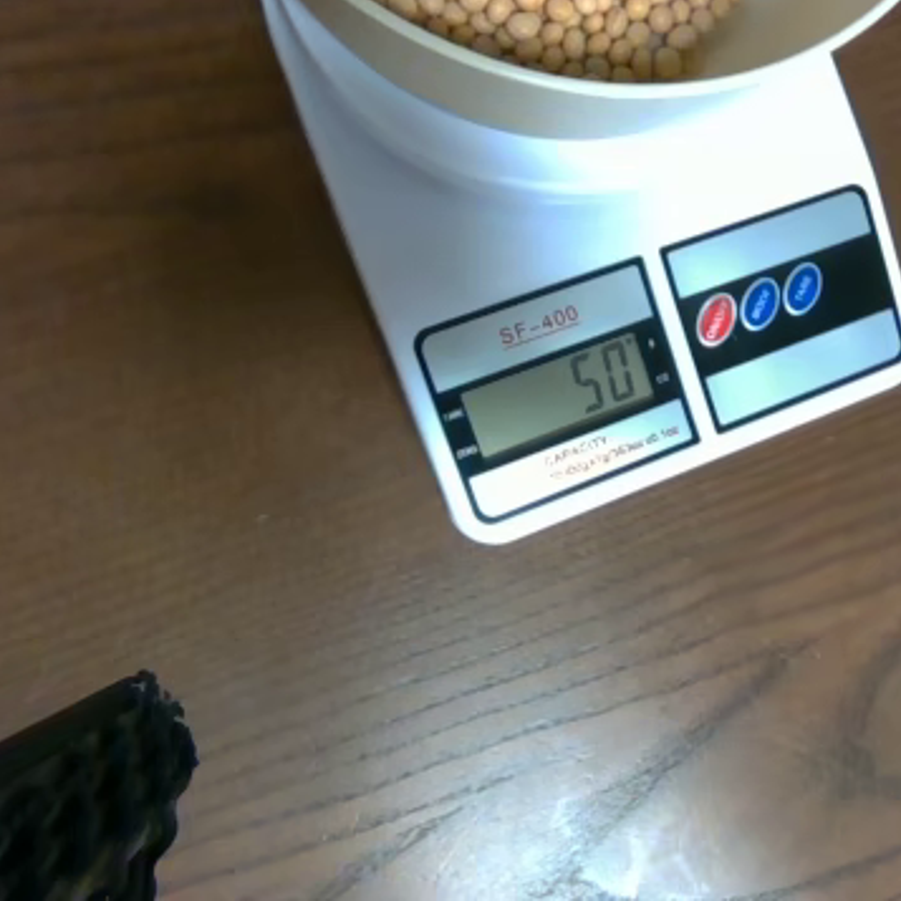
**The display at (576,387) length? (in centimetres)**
Best guess, 5.0 cm.

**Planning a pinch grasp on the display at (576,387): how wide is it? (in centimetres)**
Maybe 1.9 cm.

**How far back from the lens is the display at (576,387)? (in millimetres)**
226 mm from the camera.

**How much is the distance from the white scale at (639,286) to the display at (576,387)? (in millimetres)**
Estimated: 33 mm.

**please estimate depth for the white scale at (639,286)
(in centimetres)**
Roughly 22.8 cm.

